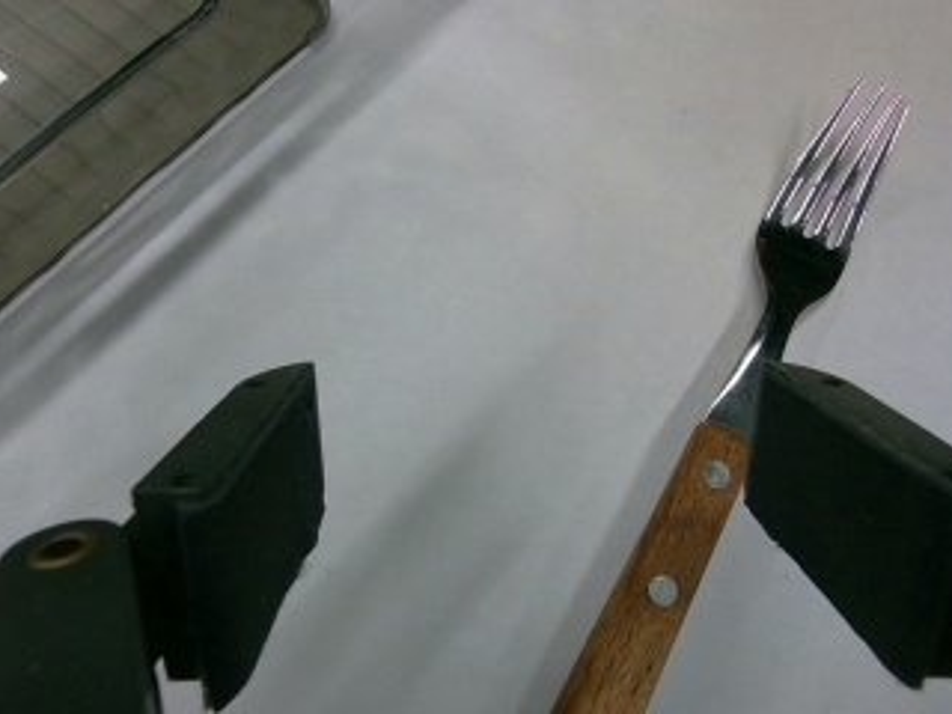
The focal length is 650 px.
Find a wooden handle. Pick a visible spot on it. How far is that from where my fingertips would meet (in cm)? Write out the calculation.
Where the fingertips would meet: at (539, 400), depth: about 11.4 cm
Wooden handle: at (614, 676), depth: about 12.5 cm
Ahead = object depth - fingertip depth = 12.5 - 11.4 = 1.1 cm
Right of the fingertips: about 1.6 cm
Down from the fingertips: about 5.5 cm
Distance = sqrt(ahead^2 + right^2 + down^2) = sqrt(1.1^2 + 1.6^2 + 5.5^2) = 5.8 cm
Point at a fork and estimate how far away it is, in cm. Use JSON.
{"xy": [816, 212], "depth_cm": 17.4}
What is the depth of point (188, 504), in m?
0.062
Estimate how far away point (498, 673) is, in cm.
13.2
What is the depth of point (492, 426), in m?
0.150
